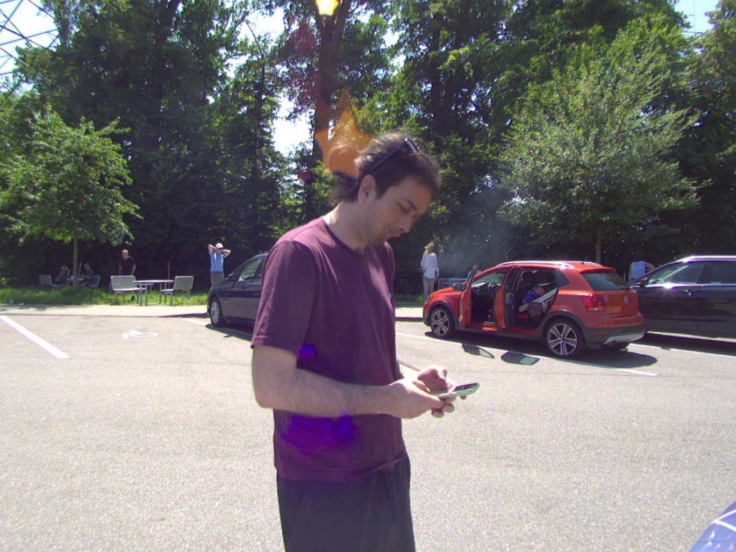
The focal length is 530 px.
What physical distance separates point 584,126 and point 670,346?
10752 mm

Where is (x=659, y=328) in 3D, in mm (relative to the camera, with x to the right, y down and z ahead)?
(5317, 917, 10665)

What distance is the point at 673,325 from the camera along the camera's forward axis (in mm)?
10344

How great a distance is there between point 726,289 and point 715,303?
0.92ft

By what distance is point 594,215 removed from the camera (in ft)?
60.1

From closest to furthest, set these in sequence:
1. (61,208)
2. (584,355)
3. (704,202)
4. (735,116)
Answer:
1. (584,355)
2. (61,208)
3. (704,202)
4. (735,116)

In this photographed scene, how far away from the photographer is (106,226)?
17602mm

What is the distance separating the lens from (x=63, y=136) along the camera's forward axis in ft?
58.3

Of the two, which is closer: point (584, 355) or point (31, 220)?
point (584, 355)

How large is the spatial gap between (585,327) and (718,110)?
20235mm

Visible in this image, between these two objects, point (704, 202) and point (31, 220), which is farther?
point (704, 202)

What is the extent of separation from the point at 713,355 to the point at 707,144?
18.4 m

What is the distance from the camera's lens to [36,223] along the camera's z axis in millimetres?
16500

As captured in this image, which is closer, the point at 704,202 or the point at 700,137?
the point at 704,202

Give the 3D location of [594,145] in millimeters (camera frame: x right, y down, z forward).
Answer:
(7119, -4023, 17951)

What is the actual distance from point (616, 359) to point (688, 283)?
2.76 metres

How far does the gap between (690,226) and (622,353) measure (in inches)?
574

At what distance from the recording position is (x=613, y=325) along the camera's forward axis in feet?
27.5

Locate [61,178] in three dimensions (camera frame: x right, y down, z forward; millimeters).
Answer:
(-10075, -3079, 16341)

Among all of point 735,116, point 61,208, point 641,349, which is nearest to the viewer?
point 641,349

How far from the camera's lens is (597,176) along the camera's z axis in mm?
17096

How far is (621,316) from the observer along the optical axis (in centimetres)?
854

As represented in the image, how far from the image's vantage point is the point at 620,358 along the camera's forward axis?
28.4 feet
